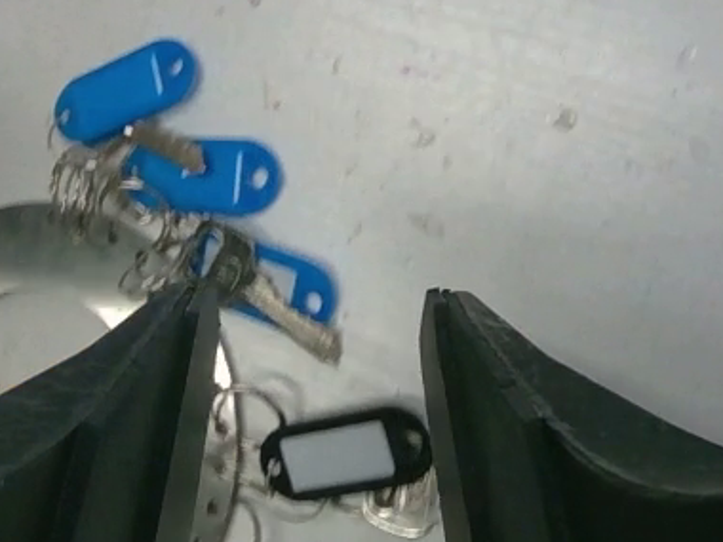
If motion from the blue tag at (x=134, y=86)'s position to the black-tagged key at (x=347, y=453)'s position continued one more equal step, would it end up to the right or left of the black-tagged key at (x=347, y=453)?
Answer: Right
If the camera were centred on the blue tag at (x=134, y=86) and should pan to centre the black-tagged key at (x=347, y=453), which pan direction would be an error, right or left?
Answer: Left
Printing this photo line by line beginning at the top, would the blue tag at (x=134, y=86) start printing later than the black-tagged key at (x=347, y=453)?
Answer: No
